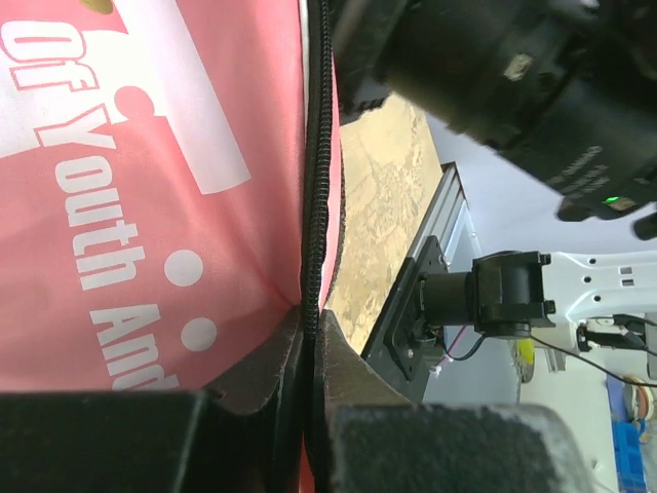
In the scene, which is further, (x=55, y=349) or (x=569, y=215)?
(x=569, y=215)

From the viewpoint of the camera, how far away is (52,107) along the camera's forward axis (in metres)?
0.122

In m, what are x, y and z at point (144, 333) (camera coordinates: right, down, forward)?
(-0.060, 0.026, 0.125)

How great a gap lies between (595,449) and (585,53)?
2665mm

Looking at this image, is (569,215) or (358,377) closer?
(358,377)

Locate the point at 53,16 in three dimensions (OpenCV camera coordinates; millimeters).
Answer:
(-89, -74, 126)

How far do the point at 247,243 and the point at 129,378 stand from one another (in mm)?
56

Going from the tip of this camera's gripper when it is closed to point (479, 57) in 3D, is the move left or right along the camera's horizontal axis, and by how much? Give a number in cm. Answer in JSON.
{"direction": "right", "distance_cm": 5.5}

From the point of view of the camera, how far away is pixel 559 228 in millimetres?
680

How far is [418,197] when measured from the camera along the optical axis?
0.548m

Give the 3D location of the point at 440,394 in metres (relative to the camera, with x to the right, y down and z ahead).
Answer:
(0.138, 0.190, 0.522)

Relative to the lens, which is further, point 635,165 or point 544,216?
point 544,216

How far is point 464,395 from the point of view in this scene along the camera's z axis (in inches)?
23.72

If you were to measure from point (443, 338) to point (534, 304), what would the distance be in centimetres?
16.4

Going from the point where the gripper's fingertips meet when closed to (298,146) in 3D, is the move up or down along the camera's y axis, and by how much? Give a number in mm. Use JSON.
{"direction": "up", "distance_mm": 57}

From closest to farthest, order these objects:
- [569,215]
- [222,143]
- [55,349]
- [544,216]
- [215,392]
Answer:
[215,392] < [55,349] < [222,143] < [569,215] < [544,216]

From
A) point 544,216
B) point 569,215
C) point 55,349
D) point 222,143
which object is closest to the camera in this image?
point 55,349

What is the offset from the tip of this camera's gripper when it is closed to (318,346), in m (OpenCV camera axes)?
(0.004, 0.001, -0.044)

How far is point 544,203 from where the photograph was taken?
2.184ft

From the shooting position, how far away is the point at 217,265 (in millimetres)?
136

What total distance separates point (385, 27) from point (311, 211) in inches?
2.47

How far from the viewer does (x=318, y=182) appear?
0.122 m

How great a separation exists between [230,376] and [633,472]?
9.468 feet

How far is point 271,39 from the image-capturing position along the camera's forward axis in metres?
0.131

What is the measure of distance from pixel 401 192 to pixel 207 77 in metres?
0.389

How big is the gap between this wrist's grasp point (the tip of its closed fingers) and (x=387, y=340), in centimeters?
28.2

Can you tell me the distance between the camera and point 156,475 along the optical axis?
3.1cm
